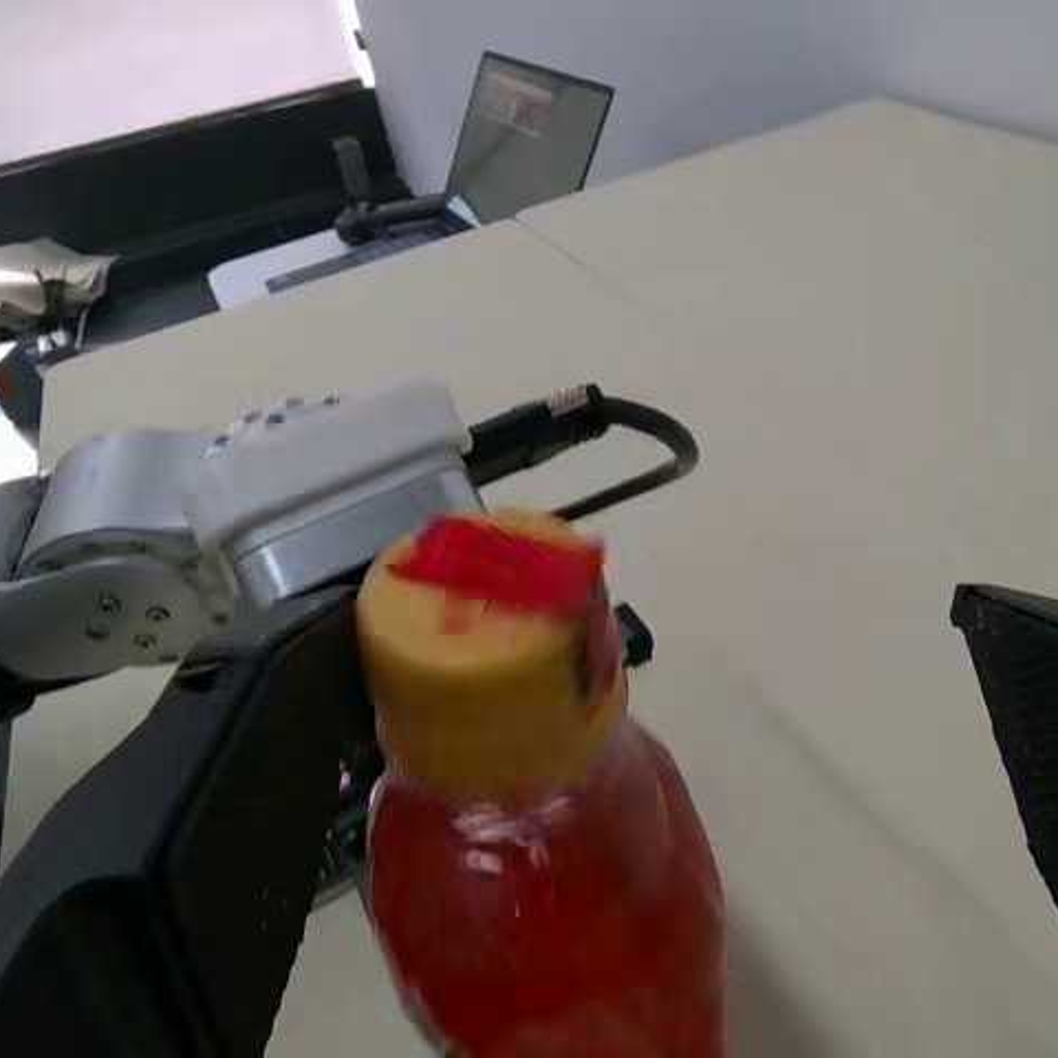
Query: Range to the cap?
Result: 9.0cm.
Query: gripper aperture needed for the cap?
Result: 2.8cm.
